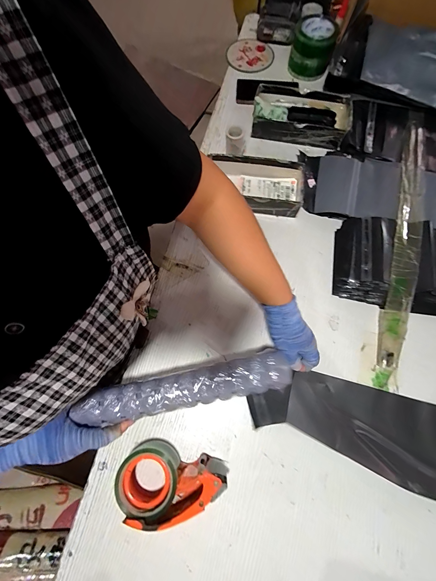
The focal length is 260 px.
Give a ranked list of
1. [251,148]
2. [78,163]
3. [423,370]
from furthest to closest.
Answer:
1. [251,148]
2. [423,370]
3. [78,163]

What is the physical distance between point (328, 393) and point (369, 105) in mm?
711

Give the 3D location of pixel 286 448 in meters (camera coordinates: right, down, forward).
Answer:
(0.117, 0.269, 0.438)

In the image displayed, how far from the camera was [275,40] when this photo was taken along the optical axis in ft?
2.352

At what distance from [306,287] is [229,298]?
160mm

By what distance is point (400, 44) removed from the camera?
0.606 m

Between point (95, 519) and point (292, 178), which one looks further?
point (292, 178)

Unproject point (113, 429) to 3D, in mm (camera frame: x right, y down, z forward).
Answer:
(-148, 198, 366)

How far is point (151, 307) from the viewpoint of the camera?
51.4cm

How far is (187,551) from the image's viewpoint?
1.316 ft

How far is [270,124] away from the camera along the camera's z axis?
59.7 centimetres

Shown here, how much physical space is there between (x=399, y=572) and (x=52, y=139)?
0.695 meters

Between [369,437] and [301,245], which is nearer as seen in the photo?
[369,437]

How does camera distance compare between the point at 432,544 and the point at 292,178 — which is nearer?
the point at 432,544

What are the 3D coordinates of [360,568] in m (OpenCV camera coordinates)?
(0.218, 0.426, 0.392)

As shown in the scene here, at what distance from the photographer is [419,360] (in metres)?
0.477

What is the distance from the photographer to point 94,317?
24.4cm

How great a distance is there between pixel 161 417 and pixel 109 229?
36.2 centimetres

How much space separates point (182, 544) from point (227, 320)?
0.365 m

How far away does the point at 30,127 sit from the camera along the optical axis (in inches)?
6.51

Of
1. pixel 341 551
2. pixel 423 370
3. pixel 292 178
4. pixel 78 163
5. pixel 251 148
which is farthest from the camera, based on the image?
pixel 251 148

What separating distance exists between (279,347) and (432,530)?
0.376 m

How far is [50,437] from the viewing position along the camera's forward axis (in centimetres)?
33.2
